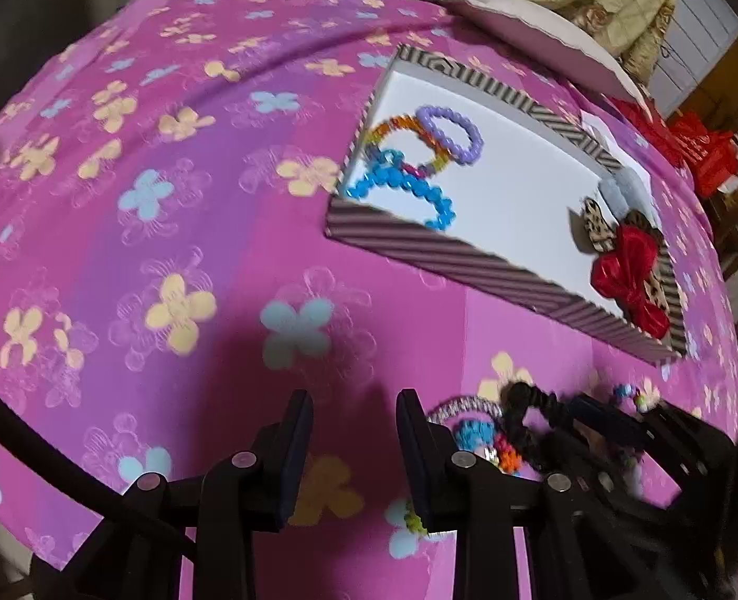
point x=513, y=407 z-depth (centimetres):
15.3
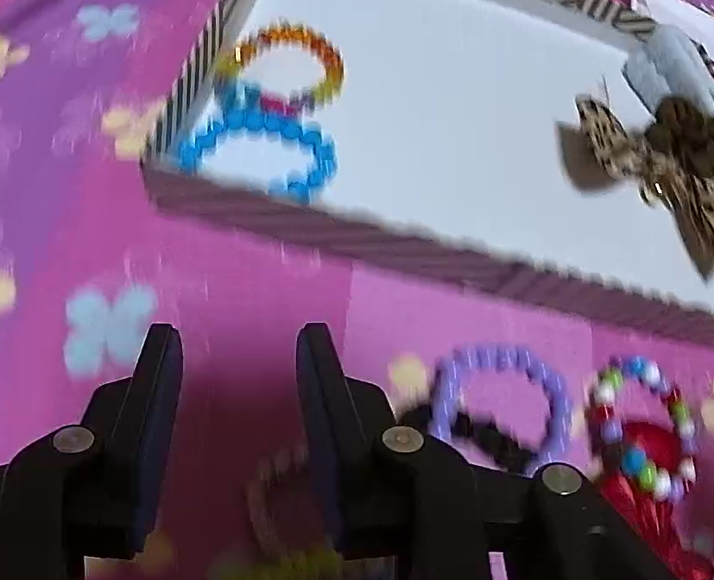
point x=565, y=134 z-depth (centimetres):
28.2
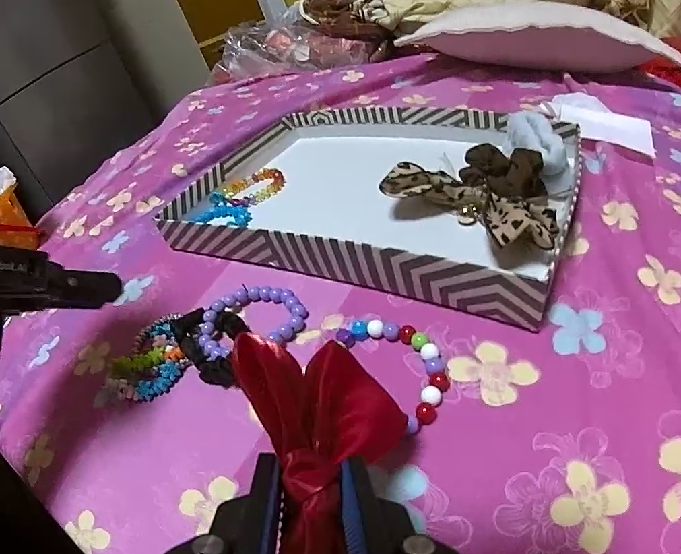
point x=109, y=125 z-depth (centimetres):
132.4
